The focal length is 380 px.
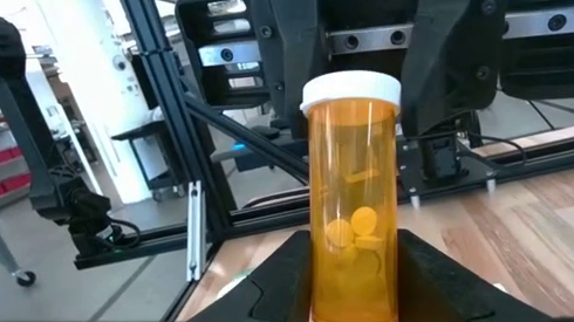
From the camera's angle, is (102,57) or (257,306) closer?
(257,306)

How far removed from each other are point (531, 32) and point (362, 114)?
109 mm

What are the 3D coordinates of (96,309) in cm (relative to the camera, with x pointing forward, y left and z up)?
(225.4, 112.1, -88.0)

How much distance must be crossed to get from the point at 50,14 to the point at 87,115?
980 millimetres

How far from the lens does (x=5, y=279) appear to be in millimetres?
3207

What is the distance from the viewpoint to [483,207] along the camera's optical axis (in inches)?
18.77

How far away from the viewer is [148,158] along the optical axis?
157.57 inches

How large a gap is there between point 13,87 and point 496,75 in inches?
27.55

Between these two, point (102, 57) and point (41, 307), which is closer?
point (41, 307)

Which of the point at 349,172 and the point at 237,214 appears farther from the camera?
the point at 237,214

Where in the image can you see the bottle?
[350, 214]

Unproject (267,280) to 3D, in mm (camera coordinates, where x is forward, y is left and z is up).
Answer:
(72, 4, -23)

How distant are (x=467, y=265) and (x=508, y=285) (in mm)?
49

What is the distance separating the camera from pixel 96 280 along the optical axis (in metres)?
2.664

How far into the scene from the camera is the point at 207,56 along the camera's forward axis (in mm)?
192

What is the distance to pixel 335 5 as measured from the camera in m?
0.170

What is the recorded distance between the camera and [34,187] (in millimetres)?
647

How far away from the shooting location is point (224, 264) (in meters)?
0.542
